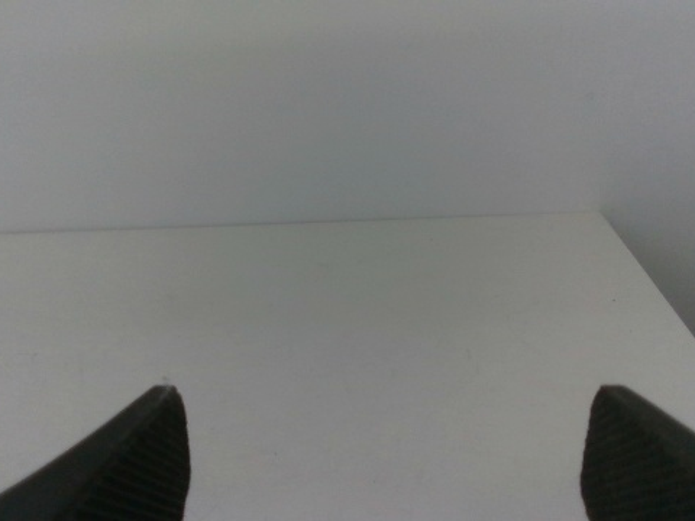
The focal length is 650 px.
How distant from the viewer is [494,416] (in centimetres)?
39.5

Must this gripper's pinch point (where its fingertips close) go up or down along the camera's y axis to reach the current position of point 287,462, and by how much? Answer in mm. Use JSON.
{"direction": "down", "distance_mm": 82}

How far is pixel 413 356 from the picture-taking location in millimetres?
451

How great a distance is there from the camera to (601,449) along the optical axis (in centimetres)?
11.1

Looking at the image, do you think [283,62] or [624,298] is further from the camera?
[283,62]

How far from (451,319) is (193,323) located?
19.6 centimetres

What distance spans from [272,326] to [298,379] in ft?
0.234

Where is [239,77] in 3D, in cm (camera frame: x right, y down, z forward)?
(-9.8, -16.7, 60.0)

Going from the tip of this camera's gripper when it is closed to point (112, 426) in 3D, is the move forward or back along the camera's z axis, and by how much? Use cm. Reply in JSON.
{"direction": "back", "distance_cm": 2.0}

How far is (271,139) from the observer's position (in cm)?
62.9

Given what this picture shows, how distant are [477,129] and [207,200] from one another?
27.5 centimetres

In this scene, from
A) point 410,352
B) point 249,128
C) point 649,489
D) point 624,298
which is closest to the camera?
point 649,489

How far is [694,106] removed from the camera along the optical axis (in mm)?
596

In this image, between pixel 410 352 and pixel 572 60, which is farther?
pixel 572 60

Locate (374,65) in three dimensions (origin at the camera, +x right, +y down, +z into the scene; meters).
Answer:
(0.024, -0.175, 0.590)

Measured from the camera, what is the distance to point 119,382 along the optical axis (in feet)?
1.446

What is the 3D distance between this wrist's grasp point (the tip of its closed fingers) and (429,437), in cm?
27.4

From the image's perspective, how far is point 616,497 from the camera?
106 millimetres

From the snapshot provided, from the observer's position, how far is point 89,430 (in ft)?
1.314

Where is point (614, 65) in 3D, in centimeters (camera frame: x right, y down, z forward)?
(23.7, -17.3, 58.1)

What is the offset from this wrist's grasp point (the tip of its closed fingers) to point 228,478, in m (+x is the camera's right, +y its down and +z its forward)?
(-0.073, 0.088, 0.241)

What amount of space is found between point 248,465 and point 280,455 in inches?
0.73

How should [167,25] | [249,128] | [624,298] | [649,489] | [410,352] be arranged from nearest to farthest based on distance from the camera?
[649,489] < [410,352] < [624,298] < [167,25] < [249,128]

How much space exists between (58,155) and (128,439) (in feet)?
2.030

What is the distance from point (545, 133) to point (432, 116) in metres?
0.108

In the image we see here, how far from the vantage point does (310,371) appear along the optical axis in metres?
0.443

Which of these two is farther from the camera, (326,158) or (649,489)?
(326,158)
